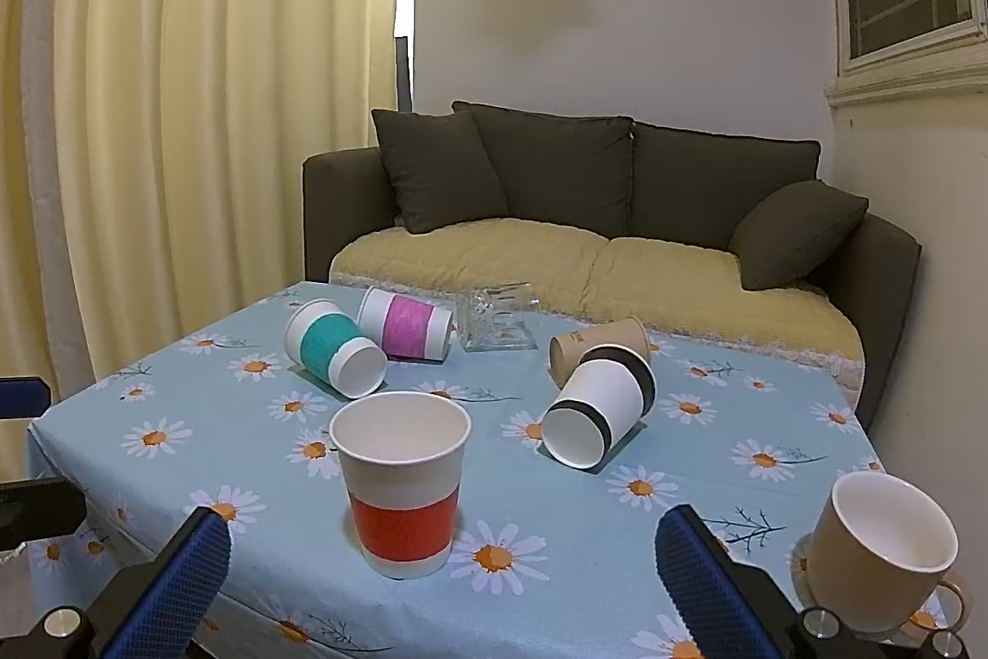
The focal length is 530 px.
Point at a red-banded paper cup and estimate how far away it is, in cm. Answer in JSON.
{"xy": [399, 442], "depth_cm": 28.3}
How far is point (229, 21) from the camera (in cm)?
98.5
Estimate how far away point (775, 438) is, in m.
0.420
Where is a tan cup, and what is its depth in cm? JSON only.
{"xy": [854, 548], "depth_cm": 20.7}
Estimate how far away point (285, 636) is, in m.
0.314
